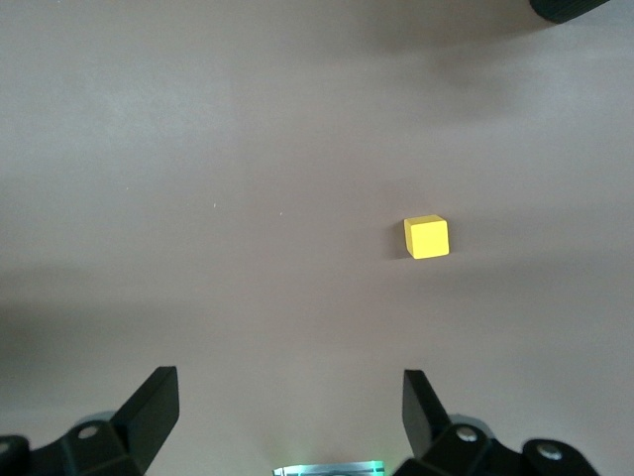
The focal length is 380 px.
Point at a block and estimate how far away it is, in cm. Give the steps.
Position in the image: (426, 237)
Edges: (404, 239), (447, 234)
Size in the image = sqrt((447 - 404)^2 + (239 - 234)^2) = 43 px
Physical size: about 6.0 cm
Distance from the camera = focal length * physical size / size in the image = 380 * 6.0 / 43 = 53.0 cm
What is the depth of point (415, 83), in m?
0.527
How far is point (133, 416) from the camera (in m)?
0.115
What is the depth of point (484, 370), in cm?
62.6
